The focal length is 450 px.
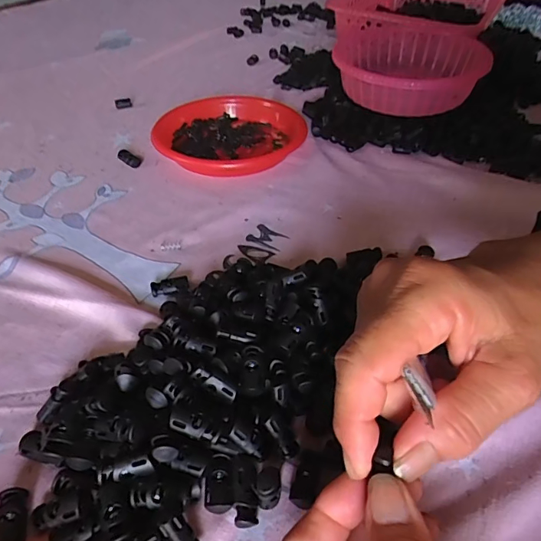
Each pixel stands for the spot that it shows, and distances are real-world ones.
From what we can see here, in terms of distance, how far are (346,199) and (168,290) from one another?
0.619 ft

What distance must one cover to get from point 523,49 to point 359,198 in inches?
18.91

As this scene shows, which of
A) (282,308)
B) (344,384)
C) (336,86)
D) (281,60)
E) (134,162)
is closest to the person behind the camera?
(344,384)

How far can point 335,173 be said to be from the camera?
0.454 meters

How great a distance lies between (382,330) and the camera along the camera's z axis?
17.2 cm

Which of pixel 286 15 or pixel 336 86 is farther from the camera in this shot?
pixel 286 15

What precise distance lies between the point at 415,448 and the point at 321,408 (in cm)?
9.4

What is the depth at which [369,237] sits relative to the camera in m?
0.383

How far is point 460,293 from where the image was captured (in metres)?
0.175

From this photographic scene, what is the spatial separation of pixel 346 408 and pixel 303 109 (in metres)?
0.445

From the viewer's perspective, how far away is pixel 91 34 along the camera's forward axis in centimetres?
77.0

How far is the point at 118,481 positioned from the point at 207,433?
48mm

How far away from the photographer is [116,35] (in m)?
0.753

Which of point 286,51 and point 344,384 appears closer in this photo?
point 344,384

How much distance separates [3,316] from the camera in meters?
0.321

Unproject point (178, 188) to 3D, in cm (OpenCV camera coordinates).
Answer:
(-8.9, -8.0, 43.8)

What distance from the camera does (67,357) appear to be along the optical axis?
0.297 m

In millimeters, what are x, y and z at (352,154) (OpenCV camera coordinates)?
(88, -123, 482)

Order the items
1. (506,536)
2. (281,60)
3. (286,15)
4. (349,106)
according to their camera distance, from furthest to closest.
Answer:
(286,15)
(281,60)
(349,106)
(506,536)

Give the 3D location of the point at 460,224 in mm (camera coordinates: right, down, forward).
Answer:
(167, -41, 398)

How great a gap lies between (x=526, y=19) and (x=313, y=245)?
719 millimetres

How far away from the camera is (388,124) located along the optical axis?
1.621 feet

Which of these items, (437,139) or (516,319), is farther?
(437,139)
